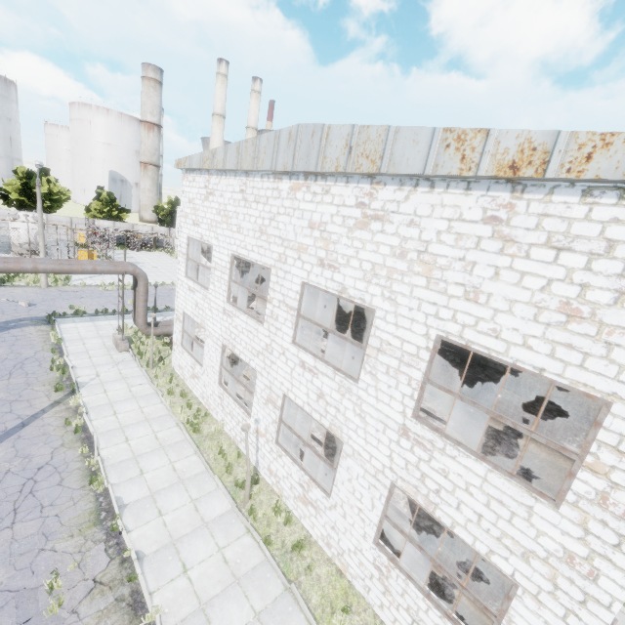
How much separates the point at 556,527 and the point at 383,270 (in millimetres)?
5782

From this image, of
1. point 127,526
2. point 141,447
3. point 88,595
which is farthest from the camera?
point 141,447

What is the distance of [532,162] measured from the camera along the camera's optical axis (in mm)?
5039

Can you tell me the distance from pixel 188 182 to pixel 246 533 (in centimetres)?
1489

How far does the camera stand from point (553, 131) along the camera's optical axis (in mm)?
4824

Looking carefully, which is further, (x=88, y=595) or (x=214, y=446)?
(x=214, y=446)

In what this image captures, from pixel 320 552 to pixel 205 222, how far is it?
13432mm

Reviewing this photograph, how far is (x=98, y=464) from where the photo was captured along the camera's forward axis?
1136 centimetres

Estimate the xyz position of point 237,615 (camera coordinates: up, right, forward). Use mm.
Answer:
(-7641, -1883, 7875)

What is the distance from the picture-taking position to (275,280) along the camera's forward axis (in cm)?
1070

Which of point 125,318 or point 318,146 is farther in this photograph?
point 125,318

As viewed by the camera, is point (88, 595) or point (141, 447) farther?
point (141, 447)

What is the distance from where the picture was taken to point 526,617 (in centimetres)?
582

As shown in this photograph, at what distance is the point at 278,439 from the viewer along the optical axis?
11.4 meters

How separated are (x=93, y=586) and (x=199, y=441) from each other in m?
5.66

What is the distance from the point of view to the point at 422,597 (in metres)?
7.39

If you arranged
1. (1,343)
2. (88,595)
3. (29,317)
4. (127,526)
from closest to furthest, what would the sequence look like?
(88,595) < (127,526) < (1,343) < (29,317)

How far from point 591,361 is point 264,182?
32.6ft

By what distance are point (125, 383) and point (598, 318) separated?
18.6m

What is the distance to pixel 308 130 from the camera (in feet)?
28.4

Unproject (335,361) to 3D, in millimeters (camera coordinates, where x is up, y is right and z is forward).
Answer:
(-1912, 890, 12117)

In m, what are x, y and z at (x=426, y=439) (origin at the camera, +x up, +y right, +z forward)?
(-2.87, 2.57, 7.05)

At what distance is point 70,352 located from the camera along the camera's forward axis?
1827 centimetres
